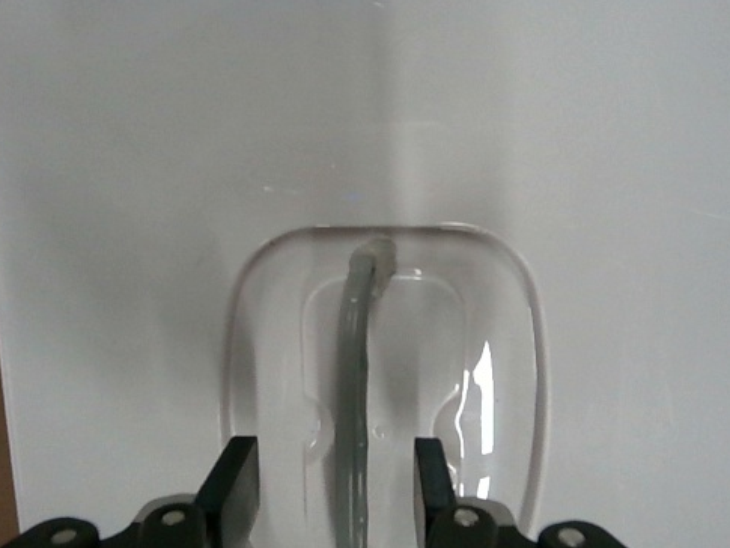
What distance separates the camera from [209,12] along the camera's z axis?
0.513 ft

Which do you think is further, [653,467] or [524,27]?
[653,467]

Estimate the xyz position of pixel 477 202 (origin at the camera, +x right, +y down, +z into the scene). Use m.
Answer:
(0.032, -0.020, 0.166)

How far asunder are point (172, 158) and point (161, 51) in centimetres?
2.9

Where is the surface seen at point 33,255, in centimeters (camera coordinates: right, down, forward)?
(-9.7, -0.6, 17.1)

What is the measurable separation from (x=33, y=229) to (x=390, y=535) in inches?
5.64

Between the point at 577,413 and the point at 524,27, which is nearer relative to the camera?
the point at 524,27

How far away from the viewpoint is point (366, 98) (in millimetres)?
161

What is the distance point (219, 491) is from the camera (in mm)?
131

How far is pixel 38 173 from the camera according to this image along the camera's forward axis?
167 millimetres

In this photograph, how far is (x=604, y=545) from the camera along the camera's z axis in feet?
0.346

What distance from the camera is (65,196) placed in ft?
0.551

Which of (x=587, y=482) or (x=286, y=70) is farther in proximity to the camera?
(x=587, y=482)

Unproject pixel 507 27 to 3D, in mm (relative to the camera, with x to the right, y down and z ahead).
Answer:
(39, -66, 156)

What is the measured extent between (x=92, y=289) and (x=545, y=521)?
15.7 cm

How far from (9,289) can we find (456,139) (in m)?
0.139

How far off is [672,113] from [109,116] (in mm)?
157

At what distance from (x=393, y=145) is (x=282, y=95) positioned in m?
0.034

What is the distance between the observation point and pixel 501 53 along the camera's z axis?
0.516 feet

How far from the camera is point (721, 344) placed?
6.75 inches

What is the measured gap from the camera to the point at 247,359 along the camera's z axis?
0.583 feet
